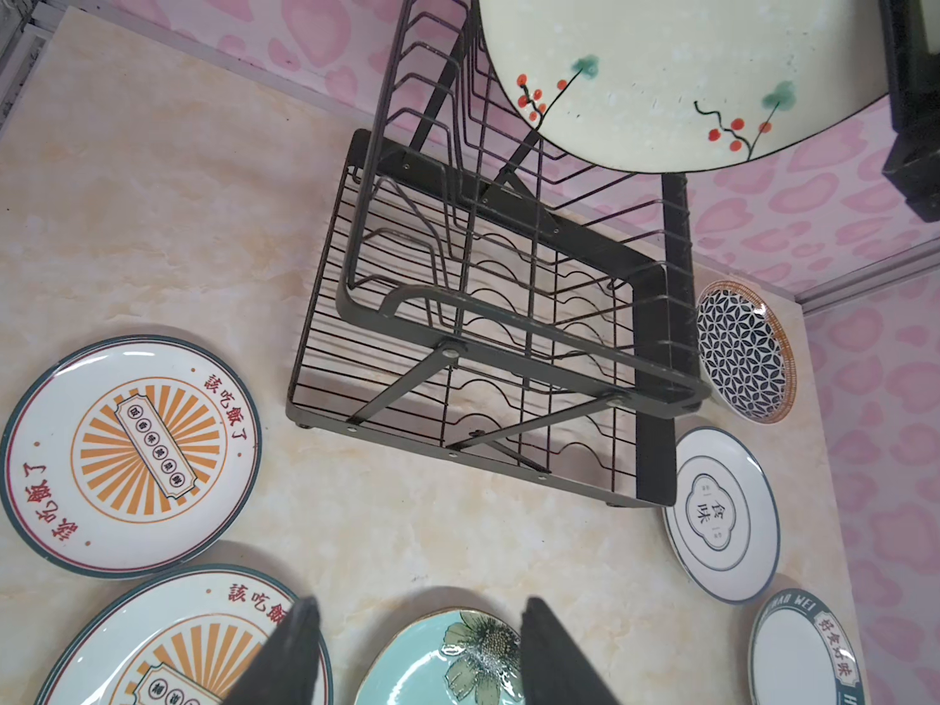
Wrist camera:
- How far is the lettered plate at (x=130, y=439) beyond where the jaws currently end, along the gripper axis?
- 22.8 centimeters
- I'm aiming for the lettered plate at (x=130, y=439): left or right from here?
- Left
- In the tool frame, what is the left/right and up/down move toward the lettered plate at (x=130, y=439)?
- Left by 23.5 centimeters / down by 11.0 centimeters
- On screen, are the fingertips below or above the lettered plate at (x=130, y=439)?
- Below
